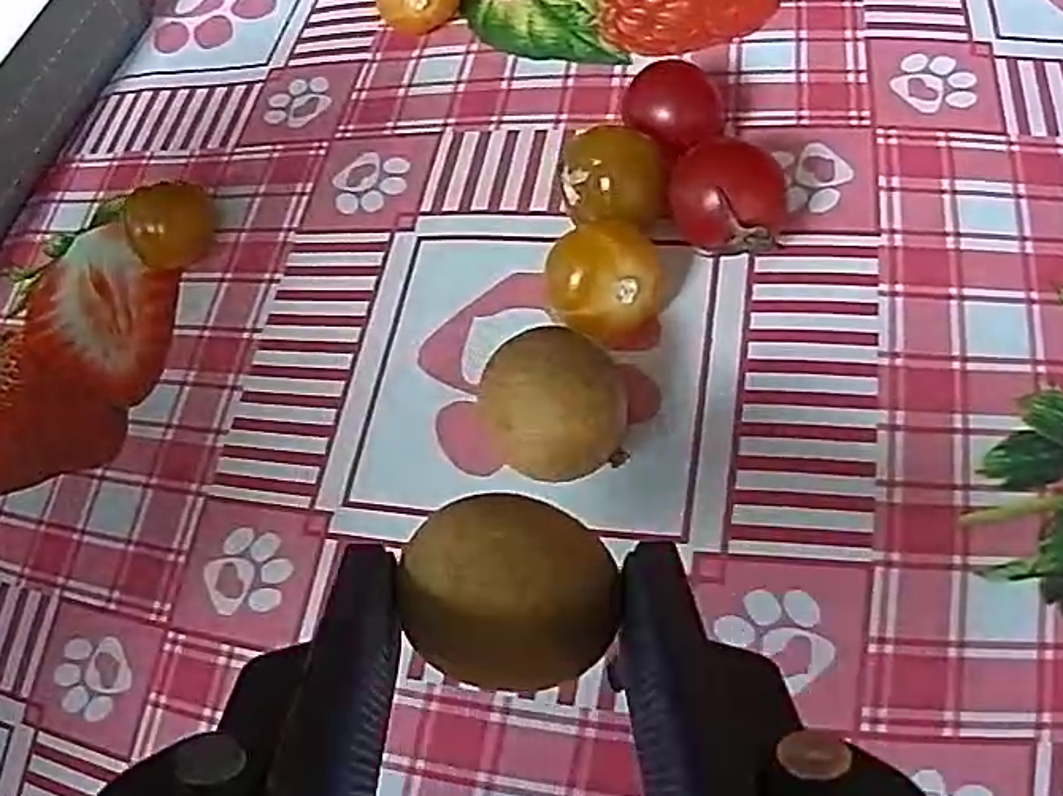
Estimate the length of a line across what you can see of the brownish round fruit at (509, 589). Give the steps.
Actual size ≈ 2.4 cm
Endpoints: (509, 495), (509, 692)
Apparent size = 692 - 495 = 197 px
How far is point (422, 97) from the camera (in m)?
0.23
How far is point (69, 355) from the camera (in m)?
0.22
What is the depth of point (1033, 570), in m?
0.14
